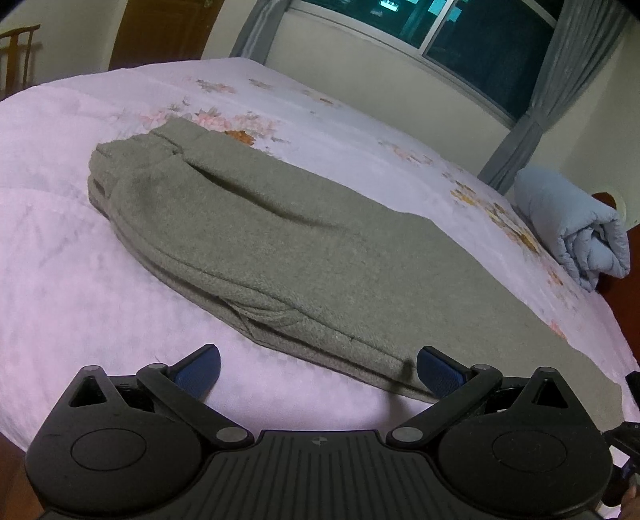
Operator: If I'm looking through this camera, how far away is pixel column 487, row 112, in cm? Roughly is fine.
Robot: 145 centimetres
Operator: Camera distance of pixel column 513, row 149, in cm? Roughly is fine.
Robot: 146 centimetres
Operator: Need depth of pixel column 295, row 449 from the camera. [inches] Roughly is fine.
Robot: 2 inches
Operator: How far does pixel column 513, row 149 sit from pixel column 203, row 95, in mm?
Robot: 1798 millimetres
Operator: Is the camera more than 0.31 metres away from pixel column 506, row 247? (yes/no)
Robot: Yes
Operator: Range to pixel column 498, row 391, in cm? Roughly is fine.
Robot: 8 centimetres
